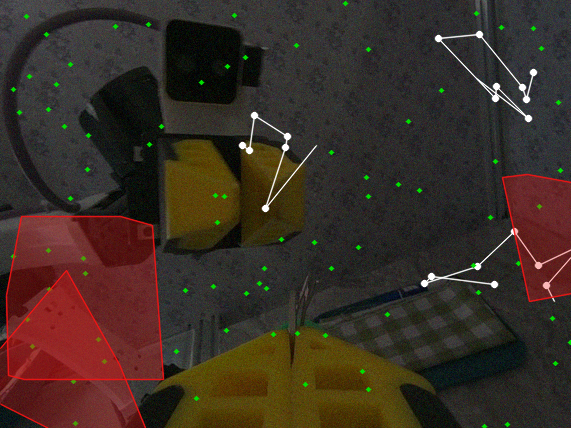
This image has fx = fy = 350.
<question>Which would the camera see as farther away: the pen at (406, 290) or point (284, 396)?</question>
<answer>the pen at (406, 290)</answer>
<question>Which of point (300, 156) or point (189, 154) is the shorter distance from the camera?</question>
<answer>point (189, 154)</answer>
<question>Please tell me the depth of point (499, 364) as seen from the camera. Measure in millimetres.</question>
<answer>~492 mm</answer>
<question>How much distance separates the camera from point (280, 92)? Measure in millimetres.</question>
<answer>~669 mm</answer>
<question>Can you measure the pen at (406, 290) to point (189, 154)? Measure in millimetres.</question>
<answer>~605 mm</answer>
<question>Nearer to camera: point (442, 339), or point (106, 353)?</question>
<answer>point (106, 353)</answer>
